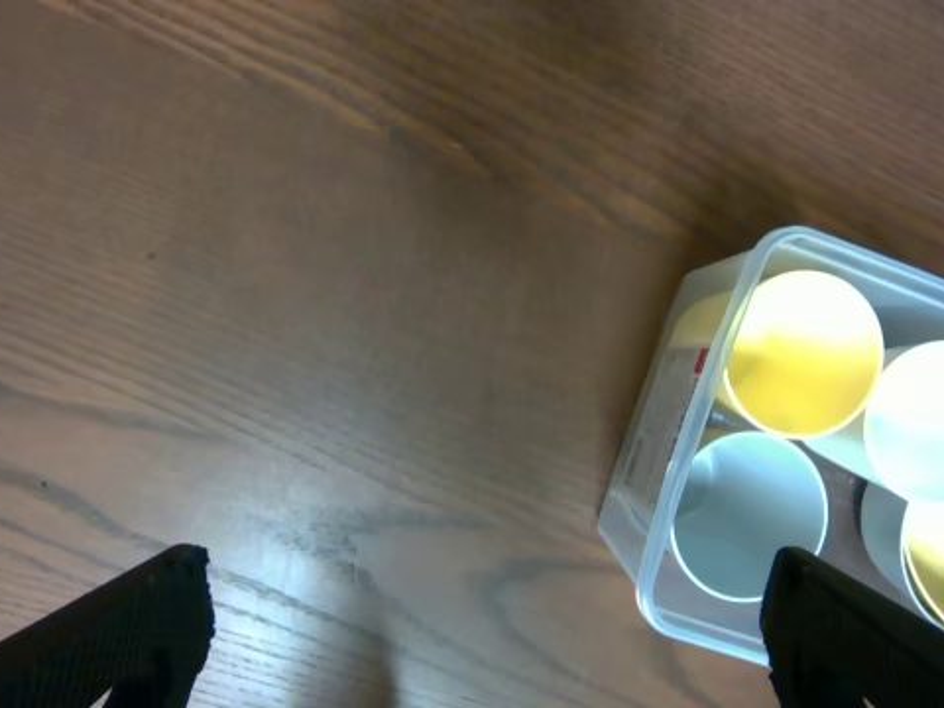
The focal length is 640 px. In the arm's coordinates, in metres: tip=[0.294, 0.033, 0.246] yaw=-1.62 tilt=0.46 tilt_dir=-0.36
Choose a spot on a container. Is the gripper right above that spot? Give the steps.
Container: pixel (931, 311)
Spot straight below the gripper: (408, 405)
Offset right in the image ~ 0.242 m
Offset up in the image ~ 0.051 m
Image right, in the arm's axes = (cos(yaw), sin(yaw)) = (cos(-1.62), sin(-1.62)) = (-0.049, -0.999)
Image up, in the arm's axes = (-sin(yaw), cos(yaw)) = (0.999, -0.049)
Move = offset right * image right + offset up * image up = 0.242 * (-0.049, -0.999) + 0.051 * (0.999, -0.049) = (0.039, -0.244) m
Target = tip + move = (0.294, 0.033) + (0.039, -0.244) = (0.333, -0.211) m
Distance to move = sqrt(0.039**2 + (-0.244)**2) = 0.247 m
Lined up (within 0.02 m)? 0.247 >= 0.02, so no
